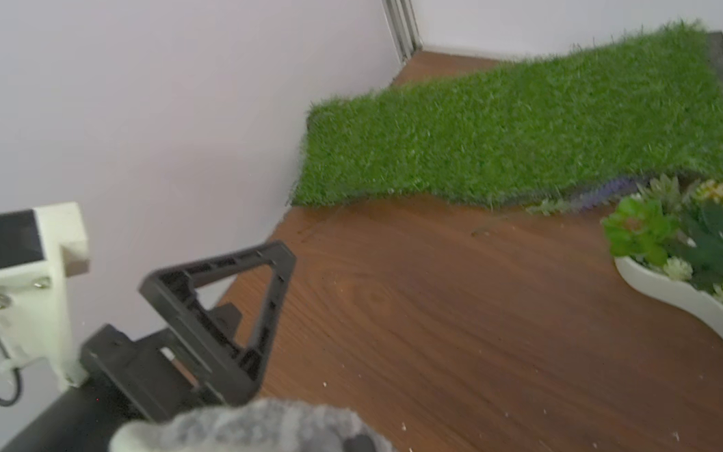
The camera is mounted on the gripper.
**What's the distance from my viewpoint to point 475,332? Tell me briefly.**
From the viewpoint of this photo, point 475,332 is 442 mm away.

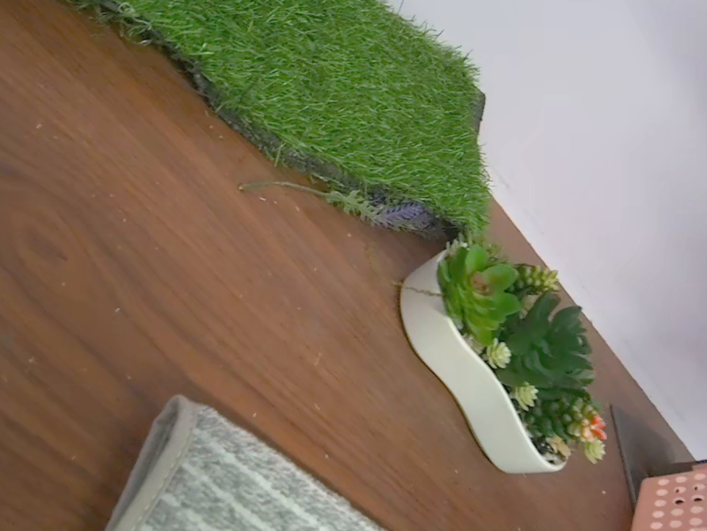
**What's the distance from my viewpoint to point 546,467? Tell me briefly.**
From the viewpoint of this photo, point 546,467 is 377 mm away.

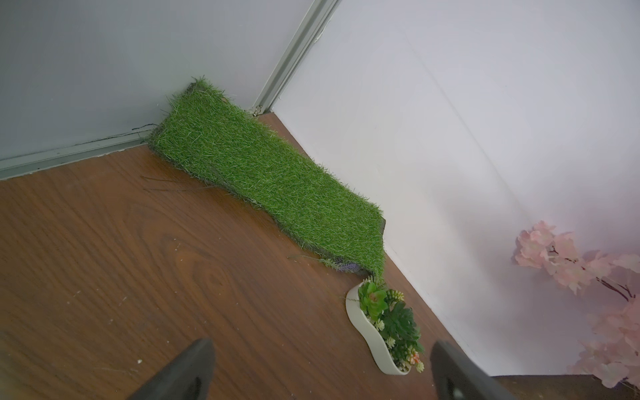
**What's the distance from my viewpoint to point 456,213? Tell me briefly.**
From the viewpoint of this photo, point 456,213 is 531 mm away.

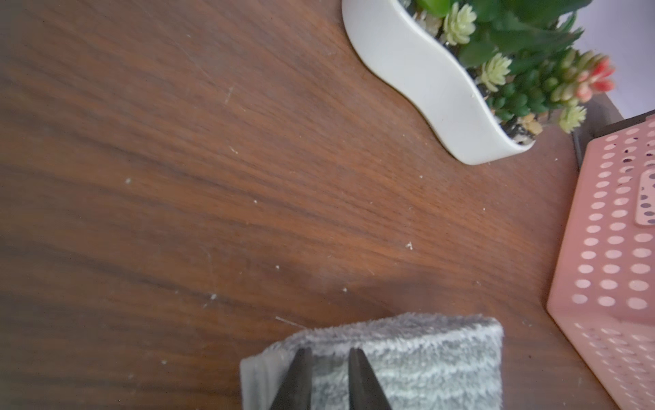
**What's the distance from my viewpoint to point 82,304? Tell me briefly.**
From the viewpoint of this photo, point 82,304 is 83 mm away.

